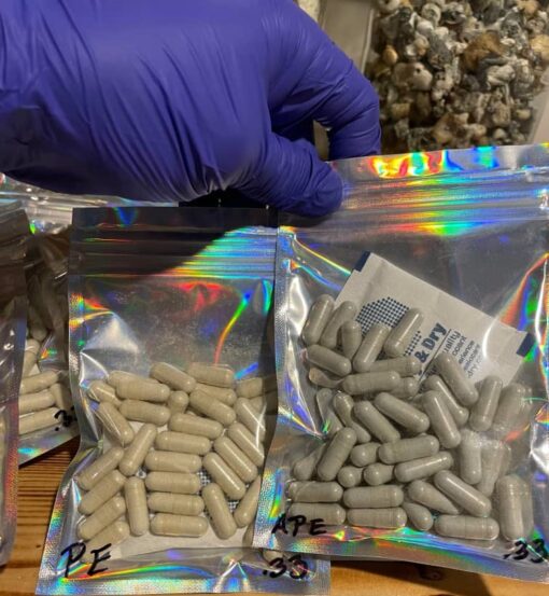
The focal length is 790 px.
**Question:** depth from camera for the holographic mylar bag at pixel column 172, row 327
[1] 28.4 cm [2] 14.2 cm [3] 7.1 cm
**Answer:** [1]

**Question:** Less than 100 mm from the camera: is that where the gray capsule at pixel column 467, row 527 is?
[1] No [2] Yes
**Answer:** [1]

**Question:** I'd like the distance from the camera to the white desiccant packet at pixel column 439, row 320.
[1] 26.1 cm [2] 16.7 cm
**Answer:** [1]

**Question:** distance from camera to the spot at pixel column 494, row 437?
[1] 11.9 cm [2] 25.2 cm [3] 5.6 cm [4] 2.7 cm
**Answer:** [2]

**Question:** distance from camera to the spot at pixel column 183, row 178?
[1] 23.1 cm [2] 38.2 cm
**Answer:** [1]

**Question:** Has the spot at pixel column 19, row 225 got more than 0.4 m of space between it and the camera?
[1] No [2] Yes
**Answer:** [1]

